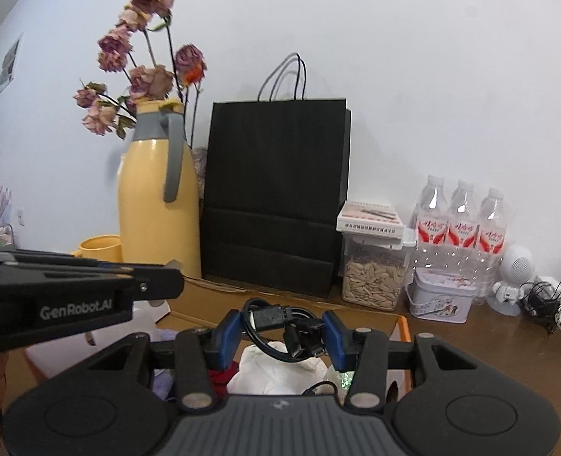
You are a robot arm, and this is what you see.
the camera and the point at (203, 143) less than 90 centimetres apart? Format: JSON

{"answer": true}

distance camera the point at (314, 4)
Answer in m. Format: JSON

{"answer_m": 0.482}

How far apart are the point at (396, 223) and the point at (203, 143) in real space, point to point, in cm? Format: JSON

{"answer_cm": 46.3}

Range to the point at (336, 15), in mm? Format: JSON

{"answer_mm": 475}

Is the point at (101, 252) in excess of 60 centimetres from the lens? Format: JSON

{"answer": false}

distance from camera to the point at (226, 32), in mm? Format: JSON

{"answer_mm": 557}

